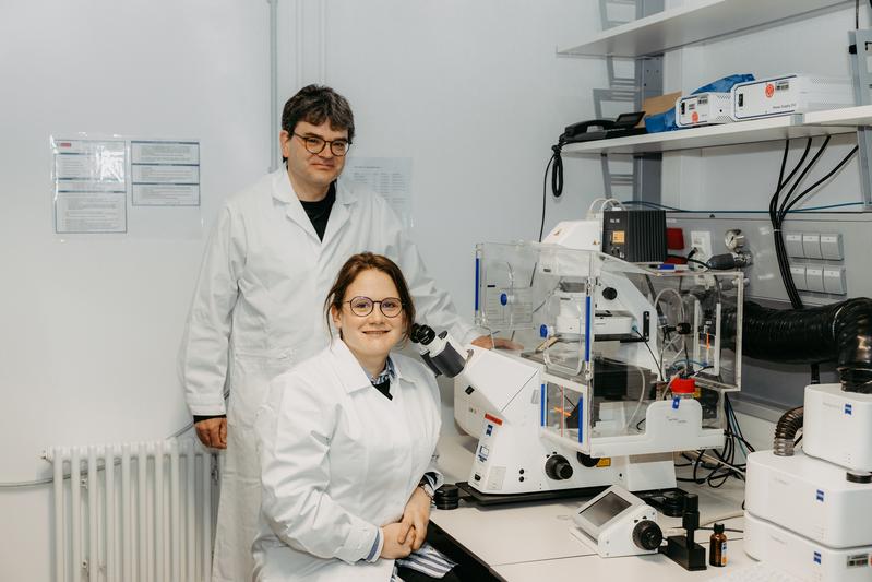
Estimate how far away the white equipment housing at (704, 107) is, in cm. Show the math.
Opposite edges: (675, 112), (732, 106)
True size ≈ 15.5 cm
Apparent size = √((732 − 675)² + (112 − 106)²) = 57 px
Focal length ≈ 910 px
Distance from the camera = focal length × true size / apparent size = 910 × 15.5 / 57 = 247.5 cm
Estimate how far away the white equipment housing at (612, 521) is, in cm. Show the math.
Opposite edges: (572, 519), (657, 519)
True size ≈ 18.5 cm
Apparent size = 657 − 572 = 85 px
Distance from the camera = focal length × true size / apparent size = 910 × 18.5 / 85 = 198.1 cm
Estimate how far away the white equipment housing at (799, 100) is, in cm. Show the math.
Opposite edges: (731, 103), (852, 87)
True size ≈ 29.7 cm
Apparent size = √((852 − 731)² + (103 − 87)²) = 122 px
Distance from the camera = focal length × true size / apparent size = 910 × 29.7 / 122 = 221.5 cm
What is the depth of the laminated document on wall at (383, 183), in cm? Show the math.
Opposite edges: (405, 157), (406, 226)
True size ≈ 23.0 cm
Apparent size = √((406 − 405)² + (226 − 157)²) = 69 px
Distance from the camera = focal length × true size / apparent size = 910 × 23.0 / 69 = 303.3 cm
